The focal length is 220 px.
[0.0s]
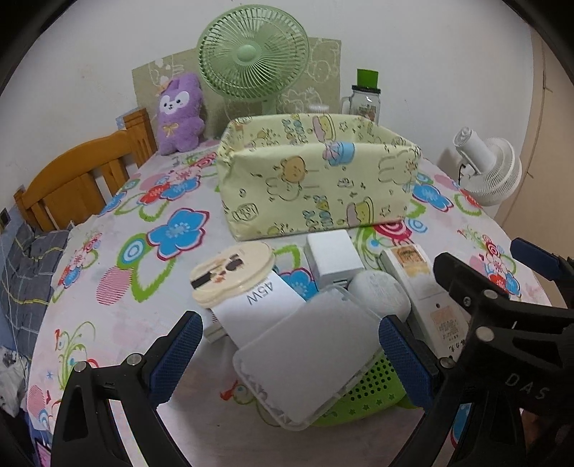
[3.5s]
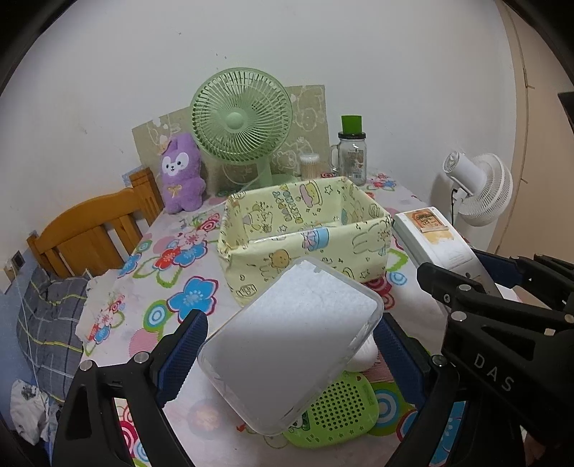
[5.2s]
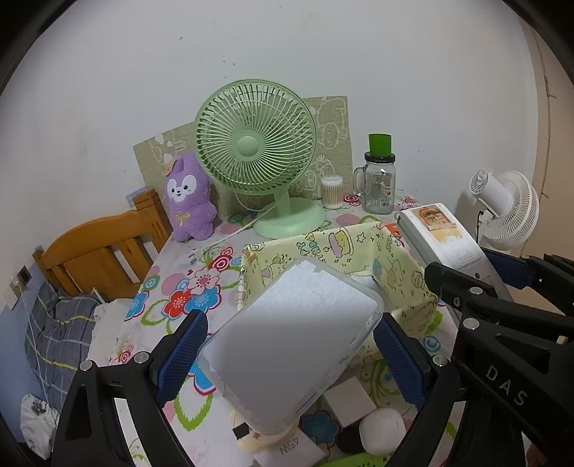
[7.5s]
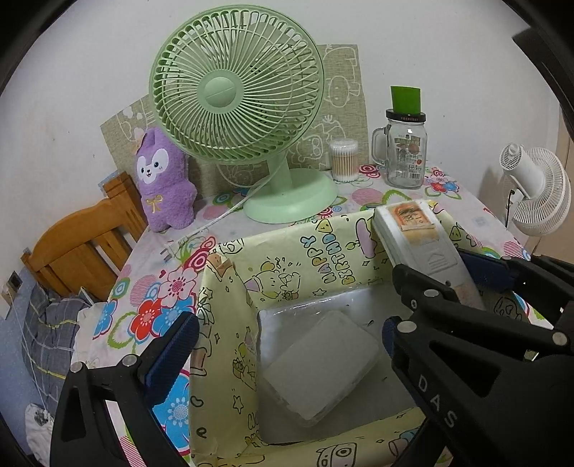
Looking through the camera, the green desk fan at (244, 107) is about 0.194 m away.
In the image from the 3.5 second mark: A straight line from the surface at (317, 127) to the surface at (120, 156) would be 0.641 m long.
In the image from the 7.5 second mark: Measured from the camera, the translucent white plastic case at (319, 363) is 0.143 m away.
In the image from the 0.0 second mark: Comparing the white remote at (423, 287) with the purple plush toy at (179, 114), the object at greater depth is the purple plush toy.
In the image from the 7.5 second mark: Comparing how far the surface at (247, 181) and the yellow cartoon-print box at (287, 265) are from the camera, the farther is the surface at (247, 181).
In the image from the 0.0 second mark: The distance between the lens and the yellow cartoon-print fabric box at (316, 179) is 0.180 m.
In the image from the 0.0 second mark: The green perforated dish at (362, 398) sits 0.112 m from the camera.
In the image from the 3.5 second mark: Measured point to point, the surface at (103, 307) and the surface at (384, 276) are 0.487 m apart.
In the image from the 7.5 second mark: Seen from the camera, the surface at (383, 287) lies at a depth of 0.207 m.
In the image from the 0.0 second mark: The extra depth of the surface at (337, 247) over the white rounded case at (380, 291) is 0.035 m.
